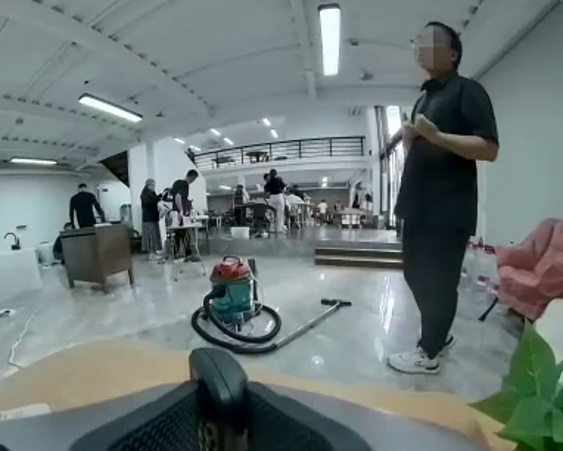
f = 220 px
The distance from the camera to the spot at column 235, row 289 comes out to 4.6 feet.
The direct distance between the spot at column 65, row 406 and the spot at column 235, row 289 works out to 4.1 feet.
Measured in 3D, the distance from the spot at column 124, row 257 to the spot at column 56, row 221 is 14.0 feet.
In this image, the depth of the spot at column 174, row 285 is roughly 7.3 feet.
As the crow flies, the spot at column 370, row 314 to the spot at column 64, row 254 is 10.9 feet.
